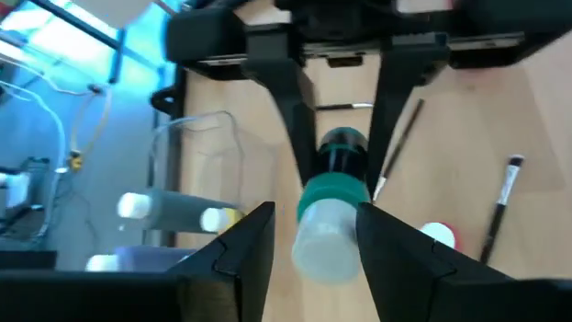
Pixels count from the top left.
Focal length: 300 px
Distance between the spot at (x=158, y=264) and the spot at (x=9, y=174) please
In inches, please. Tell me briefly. Estimated: 134.0 inches.
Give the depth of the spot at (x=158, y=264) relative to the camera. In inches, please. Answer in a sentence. The camera is 14.7 inches from the spot at (x=158, y=264).
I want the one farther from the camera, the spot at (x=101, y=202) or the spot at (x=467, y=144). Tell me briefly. The spot at (x=101, y=202), I'd say.
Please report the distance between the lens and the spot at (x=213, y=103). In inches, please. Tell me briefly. Looks like 21.8 inches.
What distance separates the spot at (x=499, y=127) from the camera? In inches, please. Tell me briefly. 12.2 inches.
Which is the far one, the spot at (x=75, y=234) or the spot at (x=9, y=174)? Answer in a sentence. The spot at (x=9, y=174) is the farther one.
